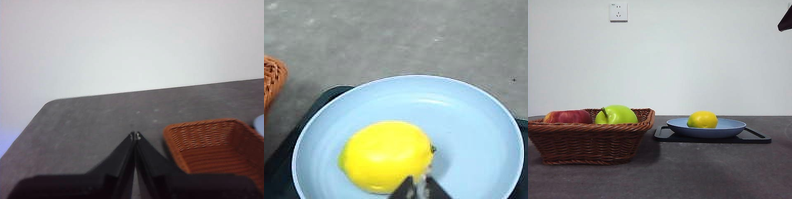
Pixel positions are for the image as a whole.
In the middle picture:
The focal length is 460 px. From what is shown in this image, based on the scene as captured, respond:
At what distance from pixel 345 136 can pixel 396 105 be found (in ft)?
0.204

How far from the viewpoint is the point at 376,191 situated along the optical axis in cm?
37.9

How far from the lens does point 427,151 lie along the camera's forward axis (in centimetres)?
37.2

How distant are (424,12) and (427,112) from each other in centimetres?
22.5

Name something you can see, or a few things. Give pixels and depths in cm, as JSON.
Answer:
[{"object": "lemon", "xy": [387, 155], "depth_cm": 36.3}]

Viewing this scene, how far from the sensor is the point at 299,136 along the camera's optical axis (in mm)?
419

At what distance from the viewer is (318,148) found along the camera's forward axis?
428 millimetres

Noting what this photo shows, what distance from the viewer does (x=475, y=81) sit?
20.22 inches

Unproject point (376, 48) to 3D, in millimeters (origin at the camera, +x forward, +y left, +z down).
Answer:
(582, 25, -64)

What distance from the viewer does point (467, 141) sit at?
425mm

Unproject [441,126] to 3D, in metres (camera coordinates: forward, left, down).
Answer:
(0.444, -0.044, 0.026)

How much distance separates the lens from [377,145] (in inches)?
14.45

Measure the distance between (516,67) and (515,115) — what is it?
8.3 centimetres

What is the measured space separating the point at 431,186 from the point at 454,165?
0.293m

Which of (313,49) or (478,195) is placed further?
(313,49)

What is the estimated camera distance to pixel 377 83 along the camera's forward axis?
473 millimetres

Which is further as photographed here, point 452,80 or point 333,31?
point 333,31

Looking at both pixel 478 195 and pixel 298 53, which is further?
pixel 298 53
